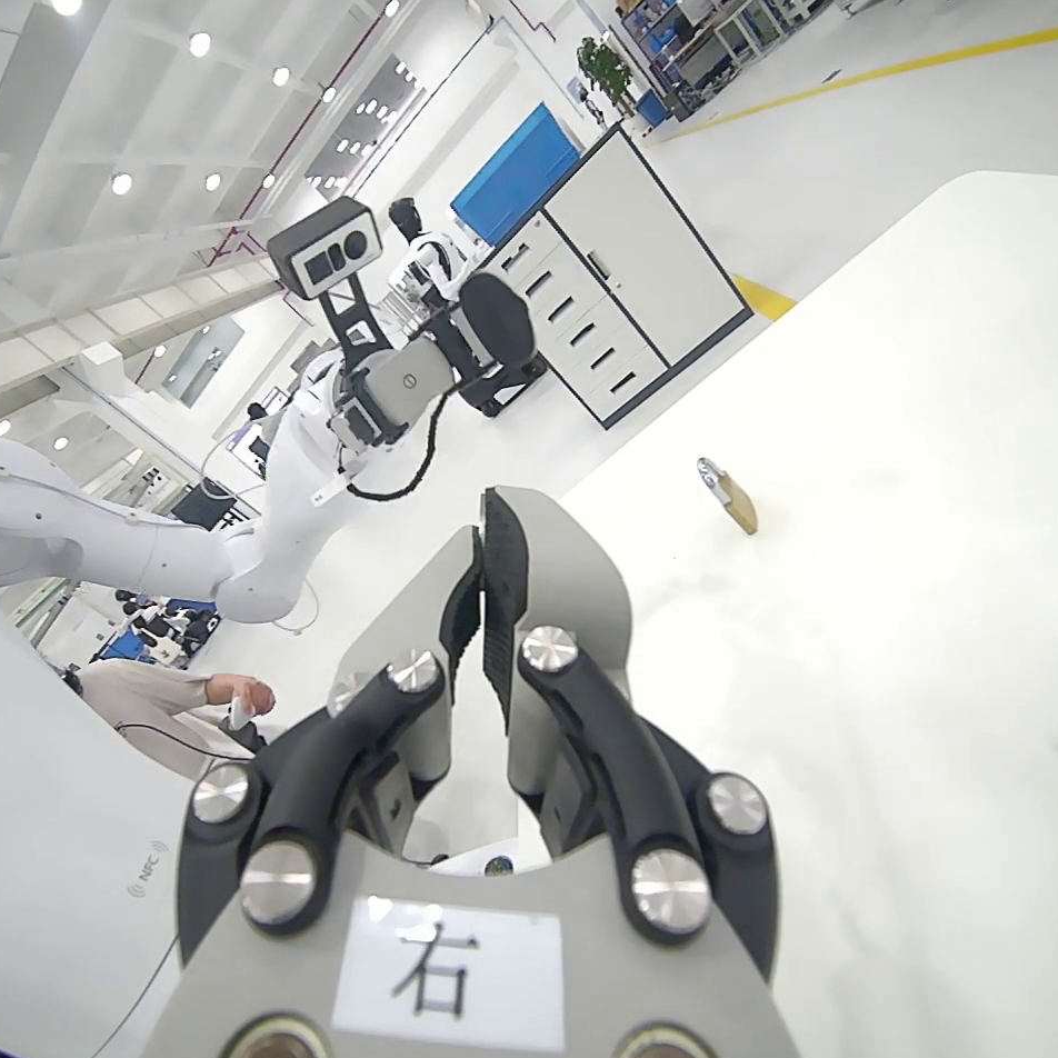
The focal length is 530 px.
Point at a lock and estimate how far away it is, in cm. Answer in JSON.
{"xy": [727, 493], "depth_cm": 38.9}
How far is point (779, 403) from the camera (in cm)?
45.8
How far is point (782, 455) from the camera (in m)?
0.42
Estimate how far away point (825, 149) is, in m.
2.68
